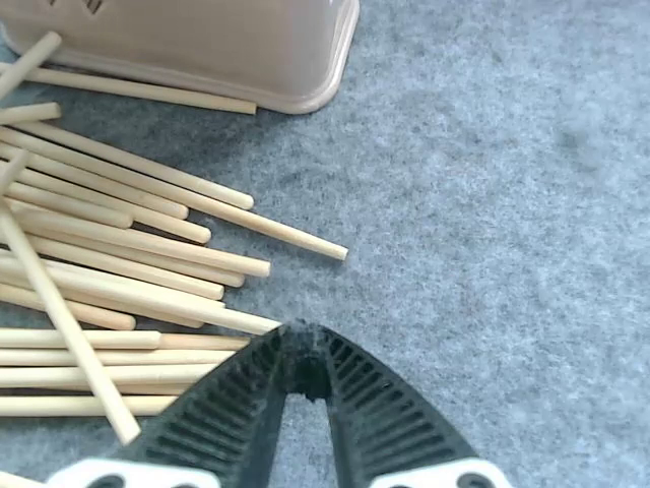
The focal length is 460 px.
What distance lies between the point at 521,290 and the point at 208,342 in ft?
0.360

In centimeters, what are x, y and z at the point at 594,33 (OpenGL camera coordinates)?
(11.5, 9.4, -20.5)

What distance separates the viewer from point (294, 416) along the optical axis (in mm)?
148

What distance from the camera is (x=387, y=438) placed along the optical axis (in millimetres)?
84

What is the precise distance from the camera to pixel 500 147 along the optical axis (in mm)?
183

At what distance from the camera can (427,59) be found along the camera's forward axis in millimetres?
197

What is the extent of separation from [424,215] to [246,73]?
0.279ft

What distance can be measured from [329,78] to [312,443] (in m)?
0.135

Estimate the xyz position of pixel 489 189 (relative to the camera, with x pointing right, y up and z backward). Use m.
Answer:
(0.059, 0.021, -0.177)

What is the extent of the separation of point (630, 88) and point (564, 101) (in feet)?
0.101

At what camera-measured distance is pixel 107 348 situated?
5.69 inches

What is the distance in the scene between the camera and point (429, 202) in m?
0.174

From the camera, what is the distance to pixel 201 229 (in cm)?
16.3

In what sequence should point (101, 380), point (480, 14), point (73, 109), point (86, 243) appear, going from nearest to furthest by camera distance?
point (101, 380)
point (86, 243)
point (73, 109)
point (480, 14)

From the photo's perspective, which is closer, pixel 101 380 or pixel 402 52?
pixel 101 380

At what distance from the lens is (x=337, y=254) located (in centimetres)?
16.3

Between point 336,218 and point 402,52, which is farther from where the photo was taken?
point 402,52

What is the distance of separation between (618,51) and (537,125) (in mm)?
58

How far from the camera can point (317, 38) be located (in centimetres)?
15.8

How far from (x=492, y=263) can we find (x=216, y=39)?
12.5 centimetres

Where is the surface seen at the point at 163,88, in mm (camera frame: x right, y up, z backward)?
(-69, 62, -182)

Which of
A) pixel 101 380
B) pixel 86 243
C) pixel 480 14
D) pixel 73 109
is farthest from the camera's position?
pixel 480 14

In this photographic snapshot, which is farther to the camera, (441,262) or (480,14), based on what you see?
(480,14)
